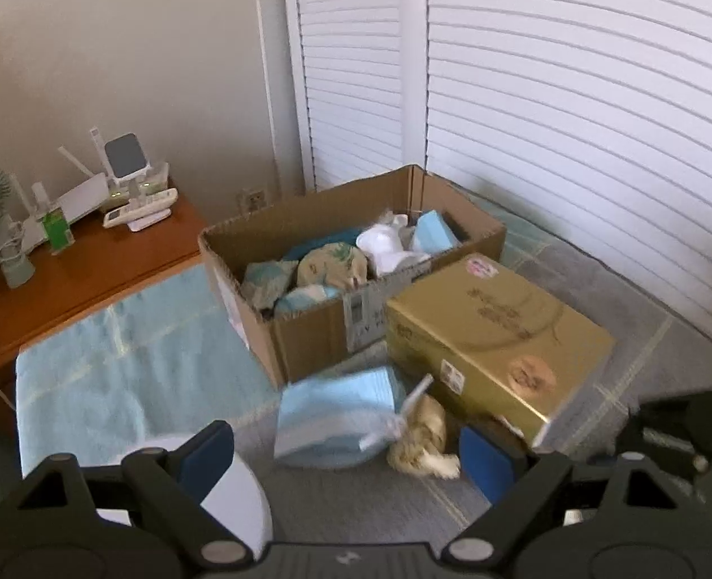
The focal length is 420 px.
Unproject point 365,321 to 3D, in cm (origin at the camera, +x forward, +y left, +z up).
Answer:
(30.4, -0.7, -2.3)

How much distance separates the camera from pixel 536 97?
16.14 inches

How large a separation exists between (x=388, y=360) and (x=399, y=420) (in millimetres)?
86

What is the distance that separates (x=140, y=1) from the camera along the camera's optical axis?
0.63 metres

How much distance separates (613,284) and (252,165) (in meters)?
0.86

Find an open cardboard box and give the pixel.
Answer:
[328, 263]

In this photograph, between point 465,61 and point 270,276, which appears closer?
point 270,276

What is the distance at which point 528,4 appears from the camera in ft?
1.16

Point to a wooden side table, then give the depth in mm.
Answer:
(70, 282), 525 mm

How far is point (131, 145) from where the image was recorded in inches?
24.00

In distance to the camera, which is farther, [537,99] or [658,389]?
[537,99]

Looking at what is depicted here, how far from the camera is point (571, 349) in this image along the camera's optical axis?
9.31 inches

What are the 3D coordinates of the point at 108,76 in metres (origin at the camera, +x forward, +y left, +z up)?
(0.673, 0.499, 0.451)

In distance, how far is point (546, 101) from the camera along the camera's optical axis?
0.40 m

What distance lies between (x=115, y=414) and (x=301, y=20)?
2.778 ft

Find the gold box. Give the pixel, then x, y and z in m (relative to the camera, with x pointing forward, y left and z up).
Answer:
(493, 338), at (0.246, -0.083, -0.029)

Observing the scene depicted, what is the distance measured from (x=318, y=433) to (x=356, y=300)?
9.4 cm

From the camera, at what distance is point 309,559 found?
5.3cm

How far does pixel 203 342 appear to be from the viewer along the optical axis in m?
0.34

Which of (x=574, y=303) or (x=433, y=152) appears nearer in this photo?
(x=574, y=303)
